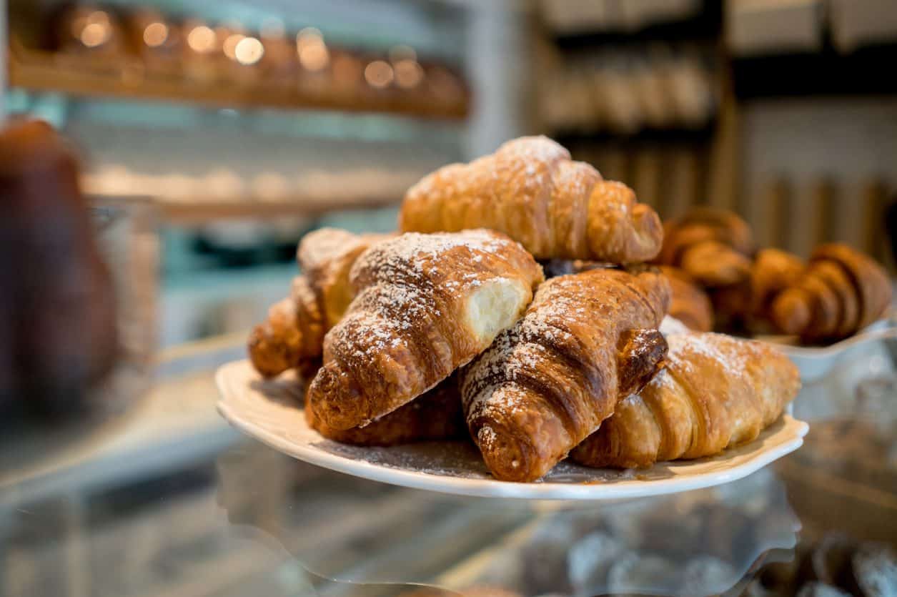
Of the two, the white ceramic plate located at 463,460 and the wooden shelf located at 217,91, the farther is the wooden shelf.
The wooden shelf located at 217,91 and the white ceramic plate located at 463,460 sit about 61.1 in from each other.
